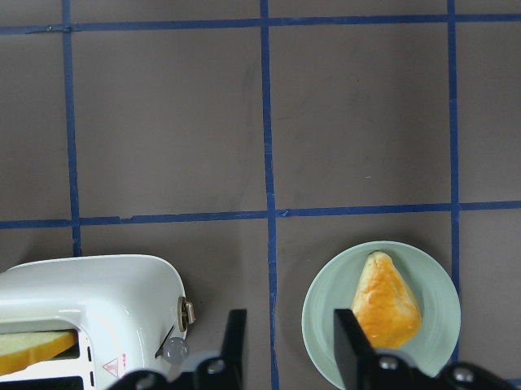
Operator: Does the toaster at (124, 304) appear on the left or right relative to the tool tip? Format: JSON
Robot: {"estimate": "left"}
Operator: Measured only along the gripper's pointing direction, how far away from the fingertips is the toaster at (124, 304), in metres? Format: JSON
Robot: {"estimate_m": 0.165}
